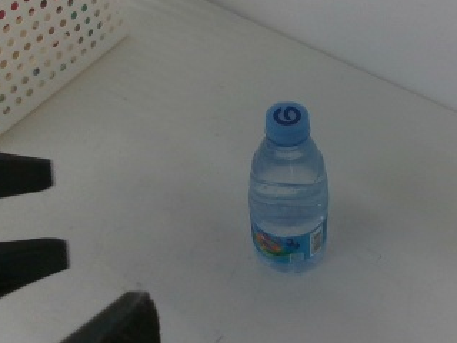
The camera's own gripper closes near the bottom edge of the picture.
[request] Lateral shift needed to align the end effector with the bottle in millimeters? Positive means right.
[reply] -32
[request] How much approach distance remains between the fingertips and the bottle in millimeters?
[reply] 338
